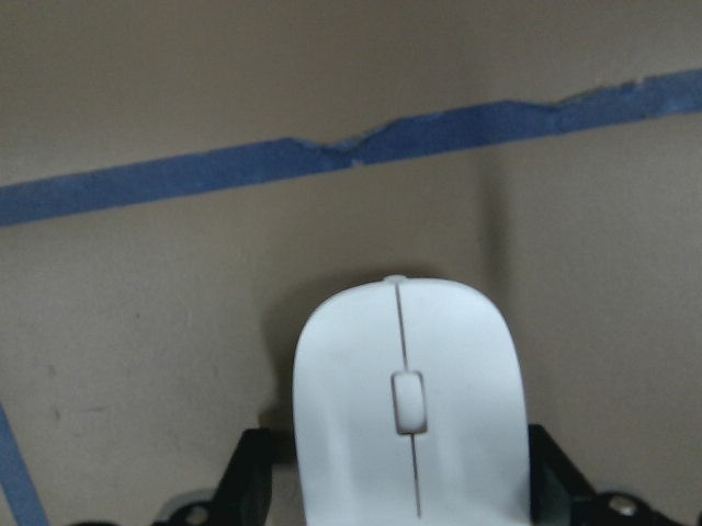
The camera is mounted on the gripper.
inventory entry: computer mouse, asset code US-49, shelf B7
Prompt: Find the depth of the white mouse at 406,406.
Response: approximately 122 mm

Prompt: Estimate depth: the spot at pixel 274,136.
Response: approximately 127 mm

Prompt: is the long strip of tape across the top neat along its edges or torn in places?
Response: it's torn and ragged in places along its upper edge.

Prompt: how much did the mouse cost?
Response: the photo can't tell you what it cost.

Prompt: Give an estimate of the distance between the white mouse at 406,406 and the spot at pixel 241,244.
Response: approximately 59 mm

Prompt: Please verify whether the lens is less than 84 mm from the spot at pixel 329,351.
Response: no

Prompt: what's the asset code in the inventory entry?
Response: the asset code is US-49.

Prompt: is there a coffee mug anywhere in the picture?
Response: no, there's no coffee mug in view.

